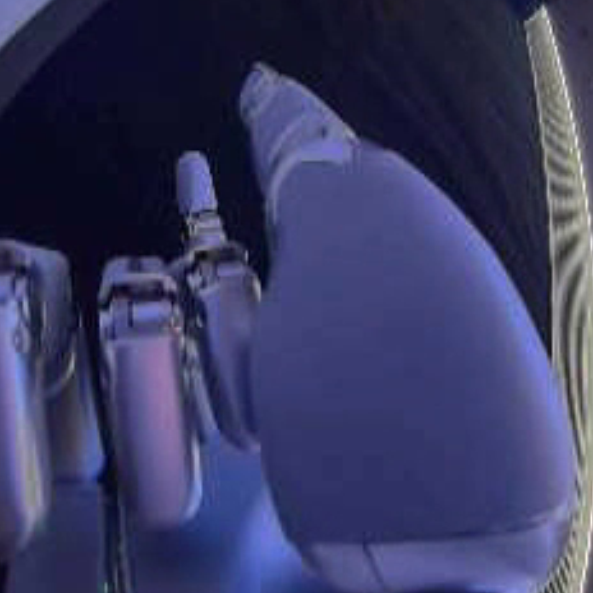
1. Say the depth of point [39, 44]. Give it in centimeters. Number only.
19.3
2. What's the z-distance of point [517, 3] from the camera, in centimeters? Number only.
198.5
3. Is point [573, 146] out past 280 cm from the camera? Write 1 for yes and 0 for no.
0
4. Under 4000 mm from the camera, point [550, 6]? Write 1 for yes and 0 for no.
1
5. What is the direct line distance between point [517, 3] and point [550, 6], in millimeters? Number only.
280
